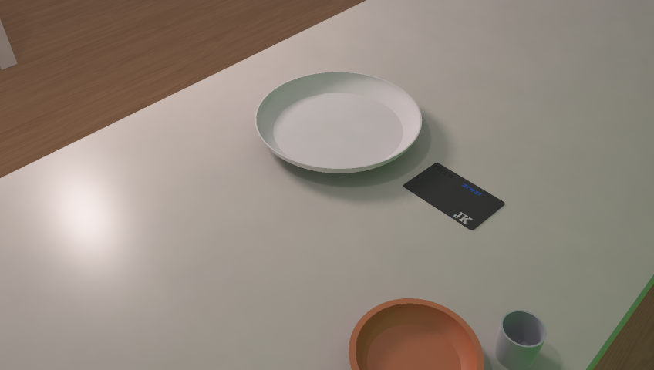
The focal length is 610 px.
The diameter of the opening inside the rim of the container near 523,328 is 3 cm.
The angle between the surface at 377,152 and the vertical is 90 deg.
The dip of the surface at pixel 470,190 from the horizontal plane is 0 deg.
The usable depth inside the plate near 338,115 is 2 cm.
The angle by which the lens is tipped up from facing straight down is 48 deg.
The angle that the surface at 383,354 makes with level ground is 0 deg.
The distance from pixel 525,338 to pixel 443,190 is 18 cm.
